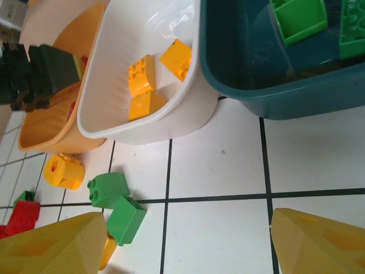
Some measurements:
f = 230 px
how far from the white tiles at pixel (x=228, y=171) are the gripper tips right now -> 4.4 inches
